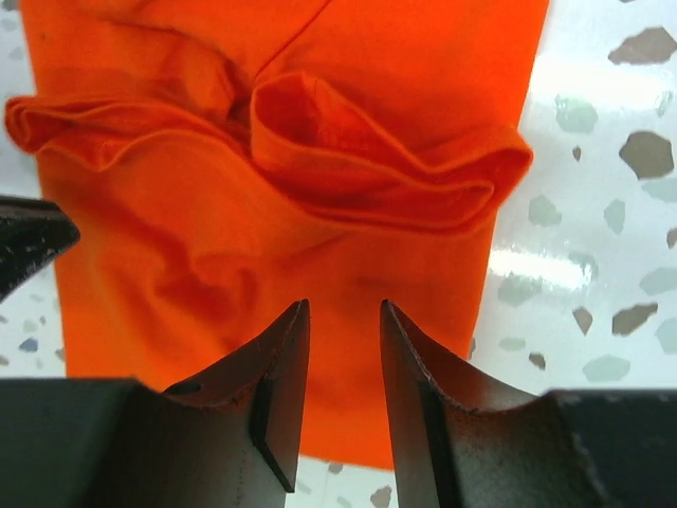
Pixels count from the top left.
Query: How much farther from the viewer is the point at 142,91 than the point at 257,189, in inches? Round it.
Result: about 1 inch
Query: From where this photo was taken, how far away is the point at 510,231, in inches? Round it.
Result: about 7 inches
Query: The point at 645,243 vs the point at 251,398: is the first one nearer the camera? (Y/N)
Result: N
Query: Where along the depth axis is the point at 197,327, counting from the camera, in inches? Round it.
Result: about 7 inches
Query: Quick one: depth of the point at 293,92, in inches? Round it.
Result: about 6 inches
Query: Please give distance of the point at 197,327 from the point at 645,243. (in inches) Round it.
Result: about 8 inches
